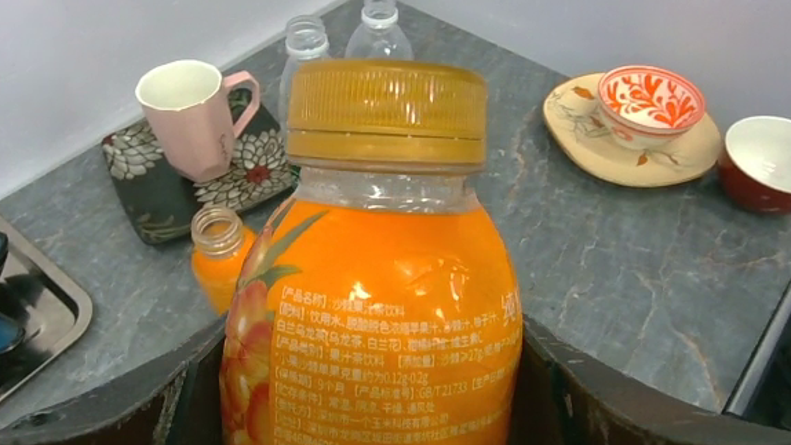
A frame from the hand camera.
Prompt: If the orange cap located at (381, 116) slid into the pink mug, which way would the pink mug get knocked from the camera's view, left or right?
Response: left

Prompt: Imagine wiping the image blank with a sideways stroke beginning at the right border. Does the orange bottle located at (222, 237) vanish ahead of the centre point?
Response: no

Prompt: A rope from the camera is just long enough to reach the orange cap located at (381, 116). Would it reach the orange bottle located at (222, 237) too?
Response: no

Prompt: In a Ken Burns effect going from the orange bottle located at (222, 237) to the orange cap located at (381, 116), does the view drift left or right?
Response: right

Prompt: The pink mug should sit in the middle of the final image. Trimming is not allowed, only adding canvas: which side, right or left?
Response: left

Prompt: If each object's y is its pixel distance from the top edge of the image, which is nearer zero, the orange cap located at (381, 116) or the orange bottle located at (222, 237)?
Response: the orange cap

